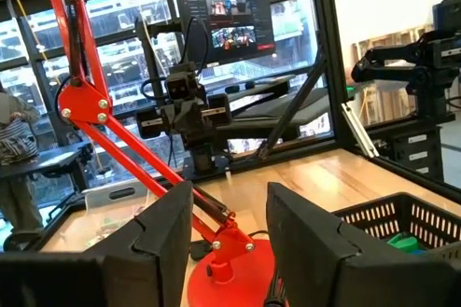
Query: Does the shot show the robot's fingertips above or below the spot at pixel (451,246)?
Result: above
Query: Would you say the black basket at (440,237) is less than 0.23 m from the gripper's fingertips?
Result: no
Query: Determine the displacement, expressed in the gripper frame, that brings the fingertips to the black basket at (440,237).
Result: right: 0.263 m, down: 0.162 m, forward: 0.186 m
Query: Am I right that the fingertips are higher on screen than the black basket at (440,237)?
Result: yes
